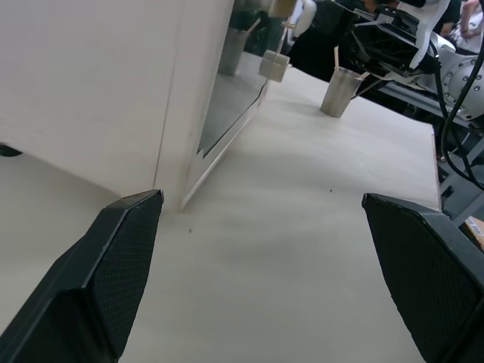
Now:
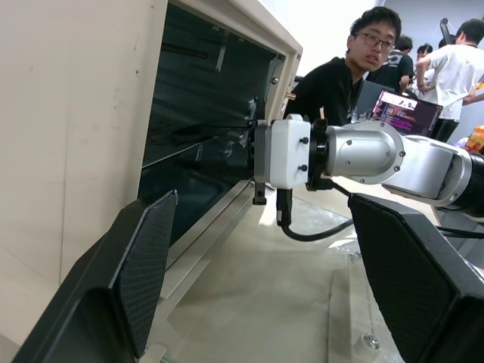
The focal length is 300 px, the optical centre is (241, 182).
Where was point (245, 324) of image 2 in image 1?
[256, 214]
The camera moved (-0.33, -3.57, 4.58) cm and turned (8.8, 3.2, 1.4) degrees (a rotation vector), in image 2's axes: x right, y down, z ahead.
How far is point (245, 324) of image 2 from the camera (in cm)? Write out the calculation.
Same point in image 1: (256, 214)
Lens distortion: small
Without the rotation = (256, 214) rotated by (-8.8, -3.2, -1.4) degrees = (241, 262)
Parallax in y = 262 − 324 = -62 px
Pixels from centre = 262 − 182 = 80 px
Depth = (focal length × move down − pixels from centre × move ahead) / parallax = (300 × (-3.57) − 80 × 4.58) / (-62) = (-1071 − 366.4) / (-62) = -1437.4 / (-62) = 23.2 cm
